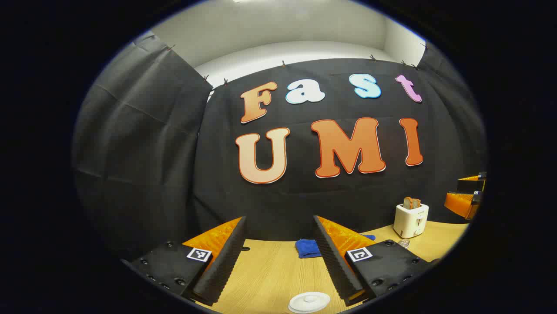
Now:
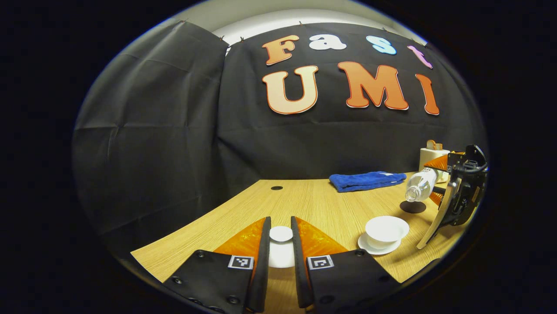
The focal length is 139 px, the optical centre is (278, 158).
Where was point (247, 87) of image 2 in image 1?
[222, 147]
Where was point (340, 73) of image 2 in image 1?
[313, 136]
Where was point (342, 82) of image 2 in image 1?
[314, 147]
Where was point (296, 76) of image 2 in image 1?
[267, 141]
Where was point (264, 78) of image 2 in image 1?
[237, 140]
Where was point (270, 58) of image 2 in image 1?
[245, 114]
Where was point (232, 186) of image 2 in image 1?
hidden
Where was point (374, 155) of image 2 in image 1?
[344, 221]
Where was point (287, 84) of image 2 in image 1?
[258, 150]
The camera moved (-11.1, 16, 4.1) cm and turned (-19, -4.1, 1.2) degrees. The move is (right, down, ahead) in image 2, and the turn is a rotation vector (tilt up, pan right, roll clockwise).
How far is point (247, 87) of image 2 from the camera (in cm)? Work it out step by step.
Same point in image 1: (222, 147)
Lens distortion: too large to triangulate
Depth ≈ 72.9 cm
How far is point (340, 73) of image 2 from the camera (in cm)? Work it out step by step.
Same point in image 1: (313, 136)
Lens distortion: too large to triangulate
Depth ≈ 55.2 cm
